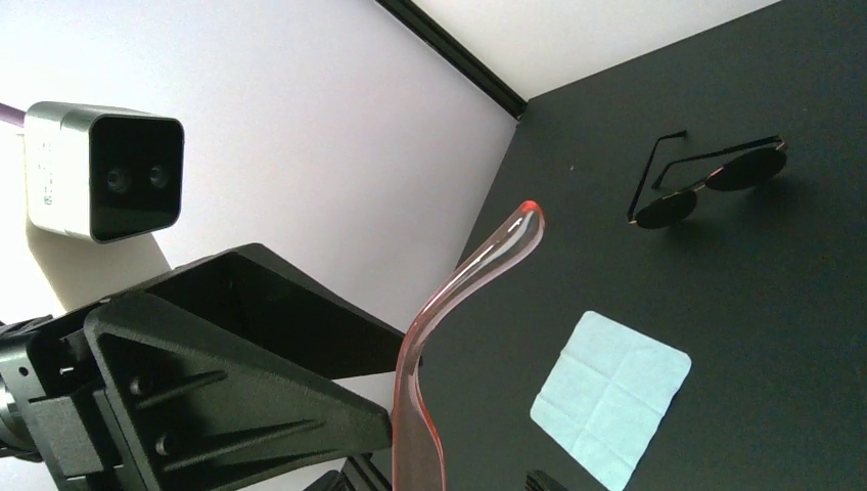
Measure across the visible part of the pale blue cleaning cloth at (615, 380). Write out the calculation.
Physical size ≈ 13.8 cm
Edges: (573, 456), (641, 334)
Size in pixels = √((641 - 573)² + (456 - 334)²) = 140 px
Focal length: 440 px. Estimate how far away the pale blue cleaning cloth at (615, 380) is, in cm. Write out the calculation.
Distance = focal length × physical size / size in pixels = 440 × 13.8 / 140 = 43.4 cm
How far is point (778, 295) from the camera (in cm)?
35.6
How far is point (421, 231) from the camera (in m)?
0.827
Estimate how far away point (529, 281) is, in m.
0.610
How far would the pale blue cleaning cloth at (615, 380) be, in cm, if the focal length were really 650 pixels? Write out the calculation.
Distance = focal length × physical size / size in pixels = 650 × 13.8 / 140 = 64.1 cm
